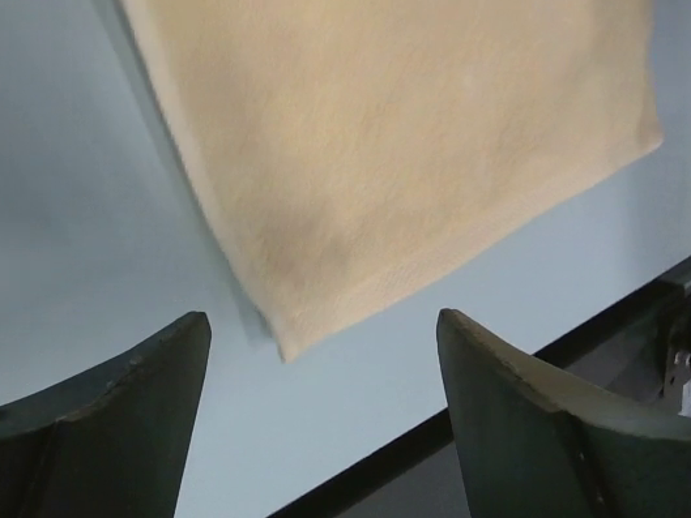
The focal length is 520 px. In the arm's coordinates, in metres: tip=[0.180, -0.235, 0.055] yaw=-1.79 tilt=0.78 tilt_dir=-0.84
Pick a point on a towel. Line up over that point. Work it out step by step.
Towel: at (401, 129)
Where the gripper would land: (258, 275)
Offset right in the image ~ 0.062 m
Offset up in the image ~ 0.050 m
Image right, in the arm's axes = (cos(yaw), sin(yaw)) = (cos(-1.79), sin(-1.79)) = (-0.217, -0.976)
Image up, in the arm's axes = (-sin(yaw), cos(yaw)) = (0.976, -0.217)
Move = offset right * image right + offset up * image up = 0.062 * (-0.217, -0.976) + 0.050 * (0.976, -0.217) = (0.035, -0.071) m
New position = tip + move = (0.180, -0.235) + (0.035, -0.071) = (0.215, -0.306) m
Distance to move = sqrt(0.035**2 + (-0.071)**2) = 0.079 m
Lined up before moving (within 0.02 m)? 0.079 >= 0.02, so no
